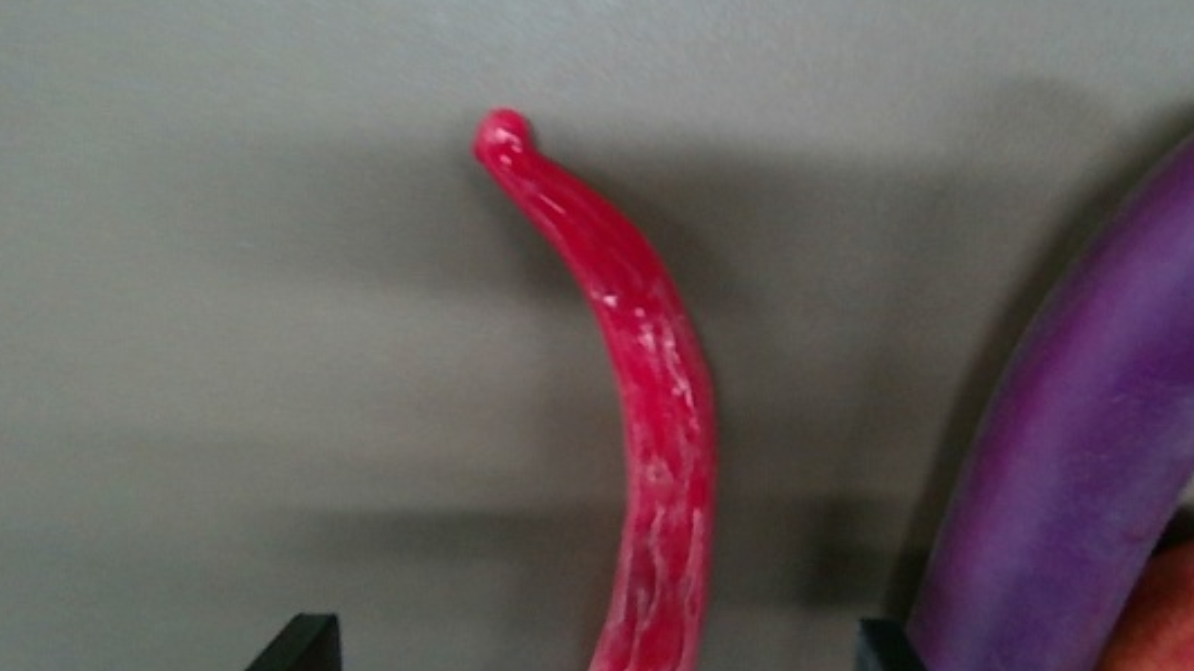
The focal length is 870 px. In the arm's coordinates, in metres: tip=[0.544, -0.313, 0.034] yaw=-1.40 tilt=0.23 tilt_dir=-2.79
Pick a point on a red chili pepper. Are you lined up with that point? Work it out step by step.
Red chili pepper: pixel (643, 476)
Spot straight below the gripper: (603, 515)
Offset right in the image ≈ 0.010 m
Offset up in the image ≈ 0.018 m
Image right, in the arm's axes = (cos(yaw), sin(yaw)) = (cos(-1.40), sin(-1.40)) = (0.170, -0.985)
Image up, in the arm's axes = (-sin(yaw), cos(yaw)) = (0.985, 0.170)
Move = offset right × image right + offset up × image up = 0.010 × (0.170, -0.985) + 0.018 × (0.985, 0.170) = (0.019, -0.007) m
Goal = tip + move = (0.544, -0.313) + (0.019, -0.007) = (0.563, -0.320) m
Length of the move = √(0.019² + (-0.007)²) = 0.02025 m
Lined up (within 0.02 m)? 0.02025 ≥ 0.02, so no
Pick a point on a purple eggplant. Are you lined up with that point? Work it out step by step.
Purple eggplant: pixel (1118, 454)
Spot straight below the gripper: (603, 515)
Offset right in the image ≈ 0.101 m
Offset up in the image ≈ 0.029 m
Image right, in the arm's axes = (cos(yaw), sin(yaw)) = (cos(-1.40), sin(-1.40)) = (0.170, -0.985)
Image up, in the arm's axes = (-sin(yaw), cos(yaw)) = (0.985, 0.170)
Move = offset right × image right + offset up × image up = 0.101 × (0.170, -0.985) + 0.029 × (0.985, 0.170) = (0.046, -0.095) m
Goal = tip + move = (0.544, -0.313) + (0.046, -0.095) = (0.590, -0.408) m
Length of the move = √(0.046² + (-0.095)²) = 0.106 m
Lined up (within 0.02 m)? 0.106 ≥ 0.02, so no
